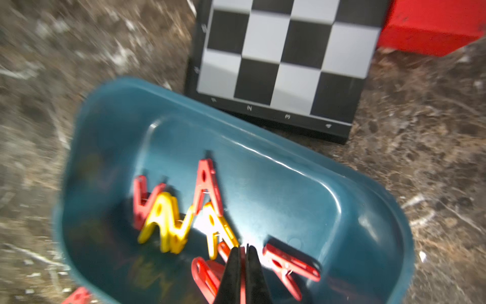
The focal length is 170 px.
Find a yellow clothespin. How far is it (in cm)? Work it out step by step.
Position in the image: (162, 216)
Opposite edges: (148, 215), (188, 234)
Span in pixels = √((188 − 148)² + (234 − 215)²) = 44 px
Actual span ≈ 4.7 cm
Distance from the camera = focal length × actual span / span in pixels = 170 × 4.7 / 44 = 18.2 cm
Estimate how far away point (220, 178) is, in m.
0.180
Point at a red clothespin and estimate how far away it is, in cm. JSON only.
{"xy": [286, 265], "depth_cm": 16.3}
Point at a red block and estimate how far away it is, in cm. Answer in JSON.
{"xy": [429, 26], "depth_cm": 11.8}
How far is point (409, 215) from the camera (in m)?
0.154
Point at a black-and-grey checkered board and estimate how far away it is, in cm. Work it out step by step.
Position in the image: (281, 59)
Opposite edges: (196, 28), (368, 69)
Span in pixels = √((368 − 196)² + (69 − 28)²) = 177 px
Actual span ≈ 14.0 cm
Distance from the camera = focal length × actual span / span in pixels = 170 × 14.0 / 177 = 13.4 cm
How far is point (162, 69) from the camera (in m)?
0.186
